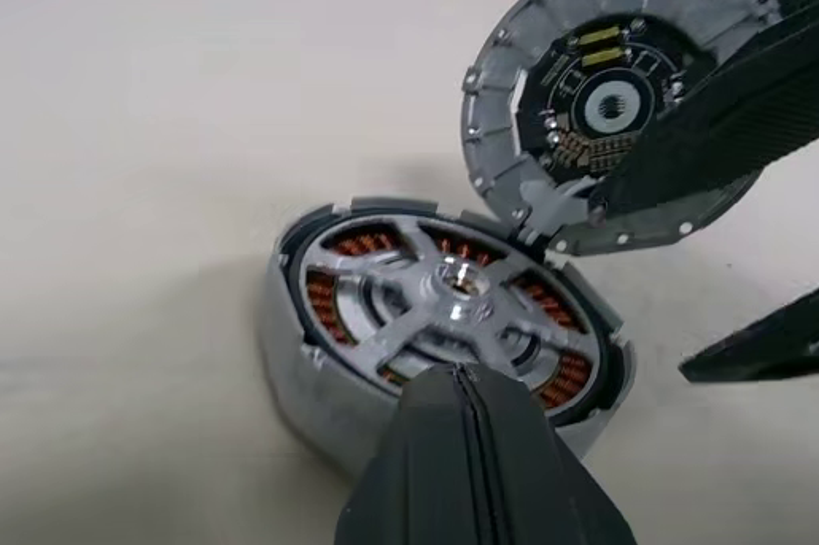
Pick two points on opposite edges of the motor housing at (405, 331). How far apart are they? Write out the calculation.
Real size ≈ 9.4 cm
Opposite edges: (259, 345), (612, 313)
Size in the image = sqrt((612 - 259)^2 + (345 - 313)^2) = 354 px
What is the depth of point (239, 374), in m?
0.15
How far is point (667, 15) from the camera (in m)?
0.15
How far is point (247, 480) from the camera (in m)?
0.13
